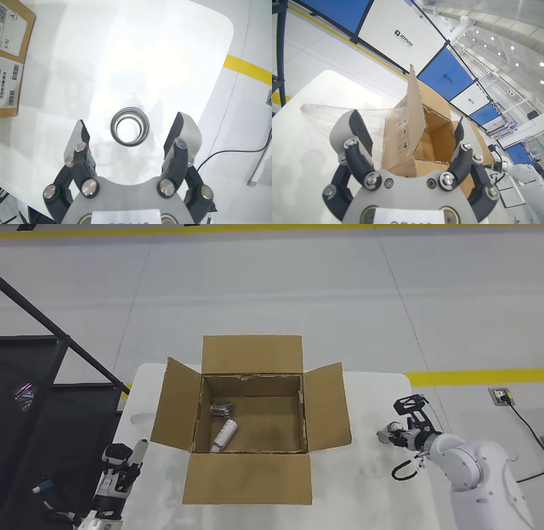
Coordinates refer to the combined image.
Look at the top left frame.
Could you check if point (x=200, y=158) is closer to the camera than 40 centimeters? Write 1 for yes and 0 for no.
0
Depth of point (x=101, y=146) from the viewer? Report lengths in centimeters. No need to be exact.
22 centimeters
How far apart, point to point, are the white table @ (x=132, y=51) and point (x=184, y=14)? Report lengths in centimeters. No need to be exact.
12 centimeters
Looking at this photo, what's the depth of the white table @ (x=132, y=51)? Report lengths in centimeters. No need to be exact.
19 centimeters
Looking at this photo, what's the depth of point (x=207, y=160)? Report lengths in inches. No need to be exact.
31 inches
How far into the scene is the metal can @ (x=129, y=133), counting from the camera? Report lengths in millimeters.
208 millimeters
